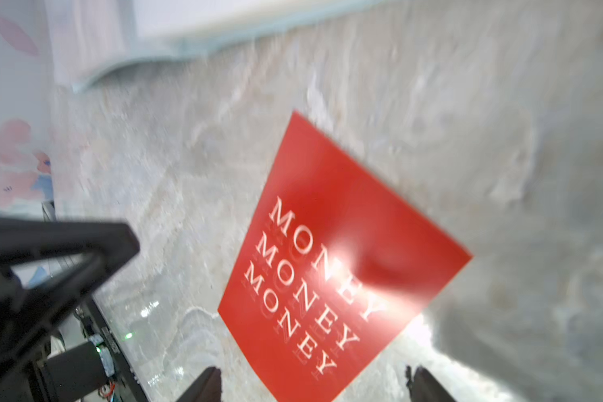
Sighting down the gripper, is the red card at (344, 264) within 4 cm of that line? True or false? True.
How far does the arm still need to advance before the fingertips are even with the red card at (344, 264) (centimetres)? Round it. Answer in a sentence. The red card at (344, 264) lies ahead of the gripper tips, along the gripper axis, by 4 cm.
